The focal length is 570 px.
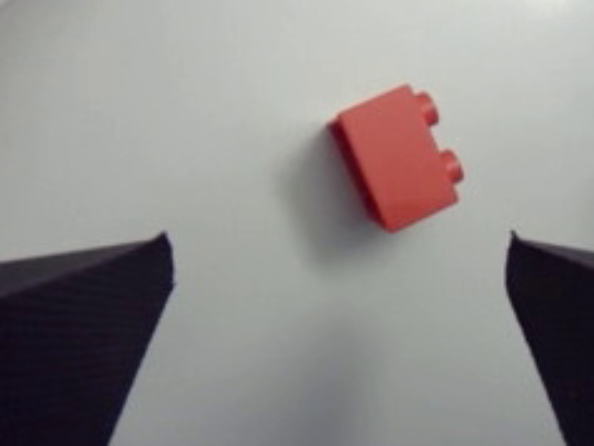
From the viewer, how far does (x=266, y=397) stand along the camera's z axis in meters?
0.171

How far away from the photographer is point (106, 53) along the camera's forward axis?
158 mm

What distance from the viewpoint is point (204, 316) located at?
6.60 inches

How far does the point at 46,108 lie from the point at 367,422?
138 mm

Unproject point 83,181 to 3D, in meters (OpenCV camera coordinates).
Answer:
(-0.064, -0.010, 0.162)

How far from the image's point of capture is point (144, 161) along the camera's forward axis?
0.162 meters

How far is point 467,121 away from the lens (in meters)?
0.162

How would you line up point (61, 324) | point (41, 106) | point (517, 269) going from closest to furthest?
1. point (61, 324)
2. point (517, 269)
3. point (41, 106)

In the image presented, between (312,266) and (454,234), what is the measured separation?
0.143ft

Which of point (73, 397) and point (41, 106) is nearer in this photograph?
point (73, 397)

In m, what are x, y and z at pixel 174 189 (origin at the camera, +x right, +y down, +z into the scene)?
(-0.036, -0.009, 0.163)

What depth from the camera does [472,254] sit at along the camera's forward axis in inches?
6.58

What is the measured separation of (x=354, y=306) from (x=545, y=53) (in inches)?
3.87

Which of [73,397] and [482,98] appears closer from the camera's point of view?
[73,397]

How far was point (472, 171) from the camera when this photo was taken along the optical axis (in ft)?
0.539

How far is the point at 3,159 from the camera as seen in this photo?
0.528ft

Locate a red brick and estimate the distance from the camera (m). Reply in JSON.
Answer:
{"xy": [399, 161], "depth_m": 0.132}

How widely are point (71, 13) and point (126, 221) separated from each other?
0.066 m
